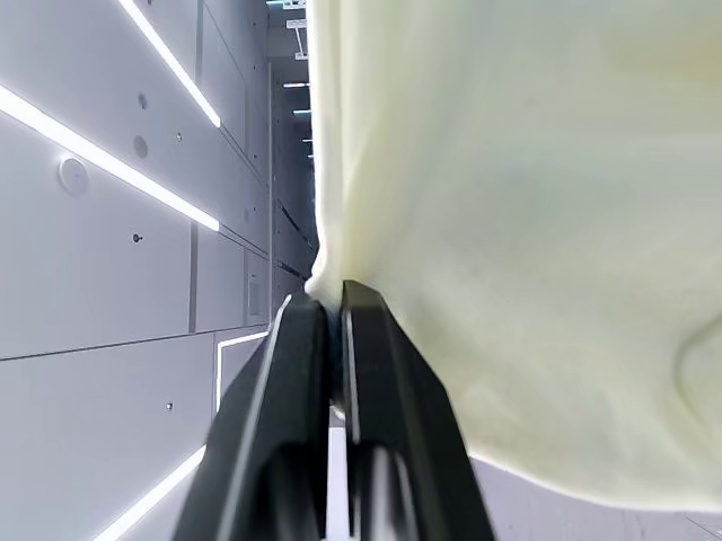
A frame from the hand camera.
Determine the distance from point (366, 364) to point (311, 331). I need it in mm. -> Best guess: 14 mm.
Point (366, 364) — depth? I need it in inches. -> 2.5 in from the camera.
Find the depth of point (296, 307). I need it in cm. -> Estimated at 7.6 cm.
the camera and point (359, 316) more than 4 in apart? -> nope
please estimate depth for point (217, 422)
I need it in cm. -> Somewhere near 6.0 cm.
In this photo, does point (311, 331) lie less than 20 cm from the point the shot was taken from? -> yep
